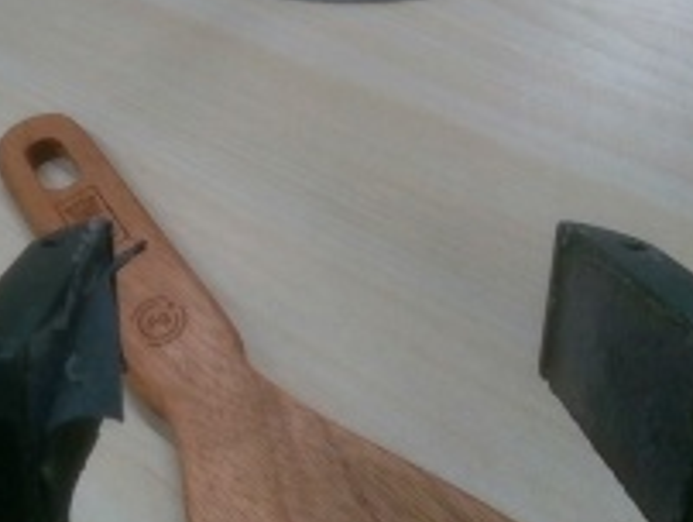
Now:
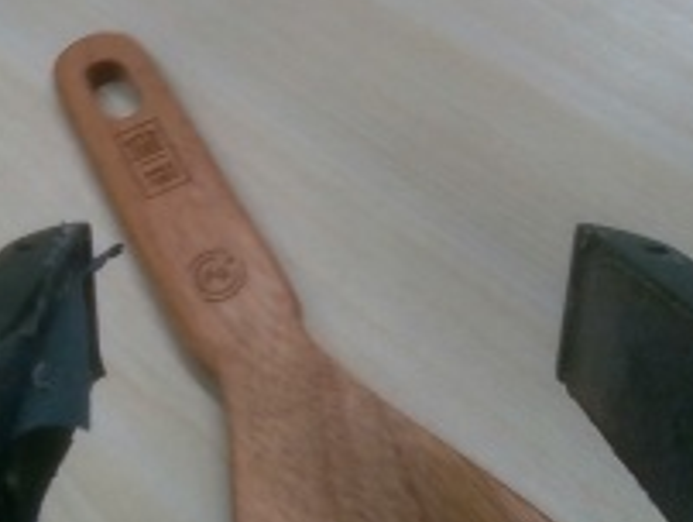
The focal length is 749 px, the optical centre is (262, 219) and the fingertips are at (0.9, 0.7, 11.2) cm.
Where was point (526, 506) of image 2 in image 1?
[475, 503]
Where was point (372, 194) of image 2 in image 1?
[304, 232]
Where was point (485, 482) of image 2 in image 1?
[433, 484]
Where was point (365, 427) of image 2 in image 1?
[312, 446]
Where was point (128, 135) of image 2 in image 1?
[69, 203]
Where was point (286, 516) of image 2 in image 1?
out of view
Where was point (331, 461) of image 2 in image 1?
[282, 483]
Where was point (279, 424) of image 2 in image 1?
[229, 453]
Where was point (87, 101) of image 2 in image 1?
[28, 177]
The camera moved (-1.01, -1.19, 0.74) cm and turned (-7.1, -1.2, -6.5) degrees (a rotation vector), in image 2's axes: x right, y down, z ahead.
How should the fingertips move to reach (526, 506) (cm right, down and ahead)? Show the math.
Same point in image 1: (475, 503)
Lens distortion: small
With the camera's turn undone = (475, 503) rotated by (7.1, 1.2, 6.5) degrees = (456, 425)
Parallax in y = 425 - 506 = -81 px
Pixels from centre = 425 - 219 = 206 px
Depth = (focal length * move down - pixels from centre * move ahead) / parallax = (749 * (-1.19) - 206 * 0.74) / (-81) = (-891.31 - 152.44) / (-81) = -1043.75 / (-81) = 12.9 cm
Right of the camera = (x - centre x) * depth / focal length = (526 - 262) * 12.9 / 749 = 4.5 cm
Down from the camera = (y - centre y) * depth / focal length = (506 - 219) * 12.9 / 749 = 4.9 cm
Offset = (right, down, depth) - fingertips = (4.5, 4.9, 12.9) - (0.9, 0.7, 11.2) = (3.6, 4.2, 1.7) cm
Between the fingers? no
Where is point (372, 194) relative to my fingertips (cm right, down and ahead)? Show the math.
Same point in image 1: (304, 232)
Lens distortion: small
With the camera's turn undone = (304, 232) rotated by (7.1, 1.2, 6.5) degrees = (324, 145)
Parallax in y = 145 - 194 = -49 px
Pixels from centre = 145 - 219 = -74 px
Depth = (focal length * move down - pixels from centre * move ahead) / parallax = (749 * (-1.19) - (-74) * 0.74) / (-49) = (-891.31 - (-54.76)) / (-49) = -836.55 / (-49) = 17.1 cm
Right of the camera = (x - centre x) * depth / focal length = (372 - 262) * 17.1 / 749 = 2.5 cm
Down from the camera = (y - centre y) * depth / focal length = (194 - 219) * 17.1 / 749 = -0.6 cm
Offset = (right, down, depth) - fingertips = (2.5, -0.6, 17.1) - (0.9, 0.7, 11.2) = (1.6, -1.3, 5.9) cm
Between the fingers? no
